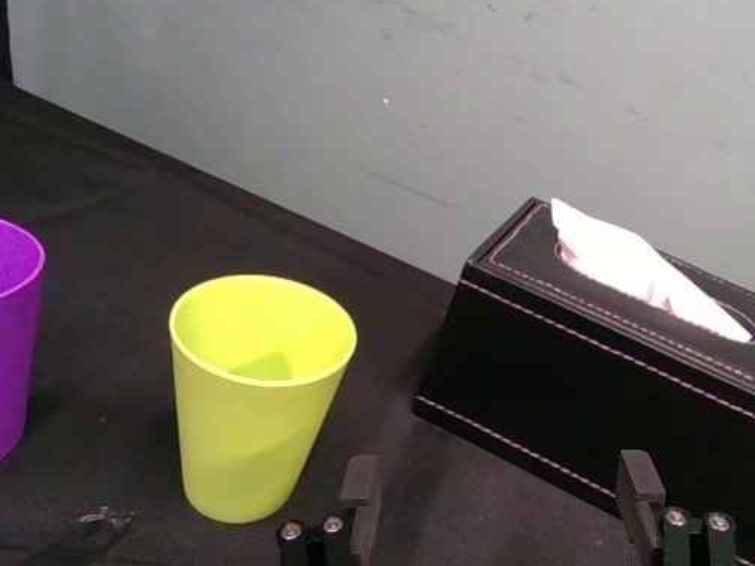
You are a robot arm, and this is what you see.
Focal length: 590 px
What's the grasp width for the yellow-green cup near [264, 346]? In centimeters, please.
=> 5.4 centimeters
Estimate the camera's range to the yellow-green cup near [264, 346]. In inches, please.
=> 9.5 inches
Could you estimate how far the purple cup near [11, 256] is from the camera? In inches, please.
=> 8.5 inches
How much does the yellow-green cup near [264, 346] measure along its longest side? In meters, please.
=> 0.092 meters
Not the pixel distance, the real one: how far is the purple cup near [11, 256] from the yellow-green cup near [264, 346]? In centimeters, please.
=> 9.6 centimeters
